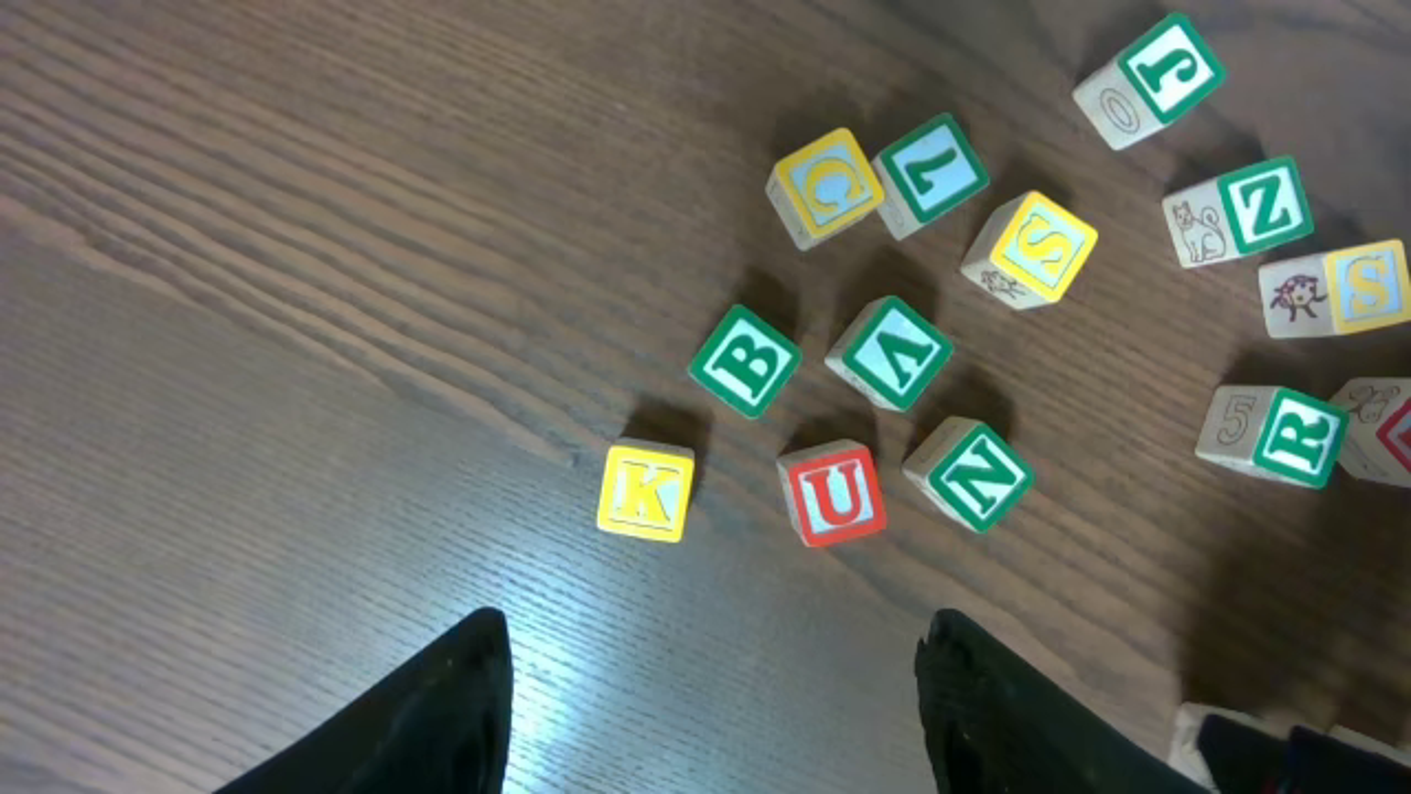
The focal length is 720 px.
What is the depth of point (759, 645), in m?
0.282
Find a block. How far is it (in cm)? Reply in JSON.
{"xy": [825, 188], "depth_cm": 24.7}
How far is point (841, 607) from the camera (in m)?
0.283
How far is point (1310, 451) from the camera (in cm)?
25.5
